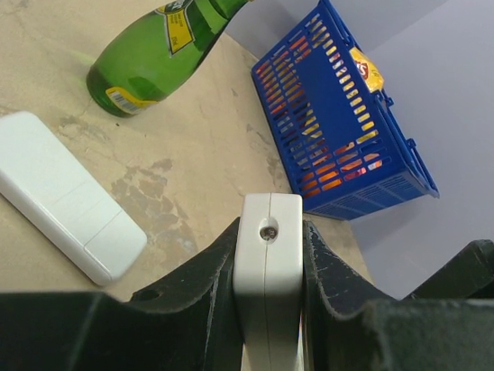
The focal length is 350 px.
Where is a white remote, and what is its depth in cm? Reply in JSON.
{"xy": [45, 180], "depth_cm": 23.6}
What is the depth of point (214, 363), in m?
0.075
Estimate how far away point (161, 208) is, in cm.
33.9
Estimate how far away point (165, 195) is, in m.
0.352
